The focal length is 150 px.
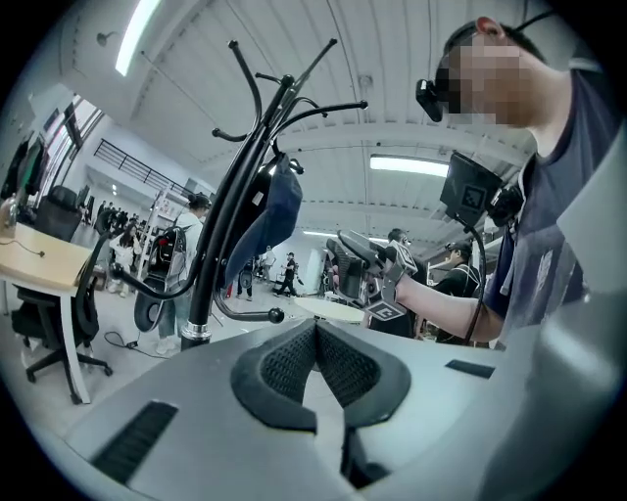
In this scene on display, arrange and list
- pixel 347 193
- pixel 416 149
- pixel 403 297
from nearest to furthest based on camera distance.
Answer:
pixel 403 297 → pixel 416 149 → pixel 347 193

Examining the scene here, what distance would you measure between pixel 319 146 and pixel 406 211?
223.6cm

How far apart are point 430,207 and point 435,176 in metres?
0.953

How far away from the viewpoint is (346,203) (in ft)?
10.782

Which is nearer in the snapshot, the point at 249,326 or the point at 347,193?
the point at 249,326

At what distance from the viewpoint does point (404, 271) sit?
0.821ft

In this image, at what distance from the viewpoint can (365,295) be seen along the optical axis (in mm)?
259

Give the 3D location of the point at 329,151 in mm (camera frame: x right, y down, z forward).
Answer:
(230, -1430, 1947)

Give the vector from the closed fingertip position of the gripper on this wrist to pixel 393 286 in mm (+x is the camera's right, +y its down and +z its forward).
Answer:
(135, 15, 136)

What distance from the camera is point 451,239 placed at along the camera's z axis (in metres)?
3.290

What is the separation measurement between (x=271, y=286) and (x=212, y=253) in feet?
17.067

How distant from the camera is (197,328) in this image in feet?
0.599

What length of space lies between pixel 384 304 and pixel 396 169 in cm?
189.0

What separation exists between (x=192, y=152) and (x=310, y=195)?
2.685 metres

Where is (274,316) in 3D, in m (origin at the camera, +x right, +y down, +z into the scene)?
(-0.050, 0.088, 0.178)

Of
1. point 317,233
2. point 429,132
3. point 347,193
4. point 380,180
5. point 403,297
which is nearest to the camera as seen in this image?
point 403,297

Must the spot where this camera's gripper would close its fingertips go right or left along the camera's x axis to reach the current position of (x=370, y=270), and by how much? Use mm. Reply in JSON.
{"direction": "right", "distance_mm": 105}

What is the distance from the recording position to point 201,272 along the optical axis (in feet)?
0.639

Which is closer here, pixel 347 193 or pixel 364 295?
pixel 364 295

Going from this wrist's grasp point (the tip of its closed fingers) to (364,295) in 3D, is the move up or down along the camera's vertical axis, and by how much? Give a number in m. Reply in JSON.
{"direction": "down", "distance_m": 0.033}

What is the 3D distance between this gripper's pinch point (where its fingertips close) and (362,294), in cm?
17.8

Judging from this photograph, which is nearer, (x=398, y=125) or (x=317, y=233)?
(x=398, y=125)

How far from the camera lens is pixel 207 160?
2438mm

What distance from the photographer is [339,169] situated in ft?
7.530

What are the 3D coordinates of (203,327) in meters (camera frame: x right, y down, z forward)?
(-0.178, 0.127, 0.190)

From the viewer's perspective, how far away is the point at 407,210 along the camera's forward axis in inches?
111.92

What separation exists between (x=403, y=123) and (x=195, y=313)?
2178mm
